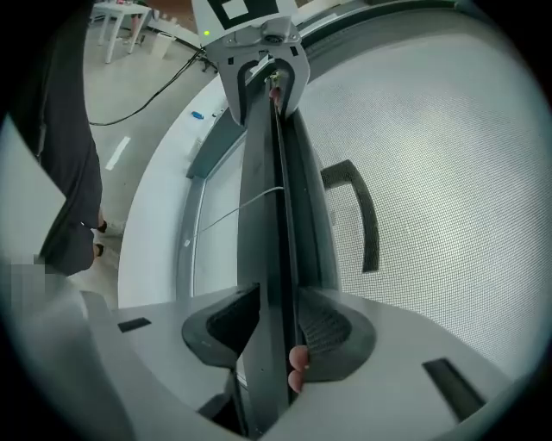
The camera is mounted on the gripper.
In camera coordinates, pixel x=173, y=150 has a depth of 64 centimeters.
Pixel x=171, y=291 and pixel x=166, y=280 are 6 centimeters apart.
The distance between the lens and pixel x=166, y=280 is 49 centimeters.
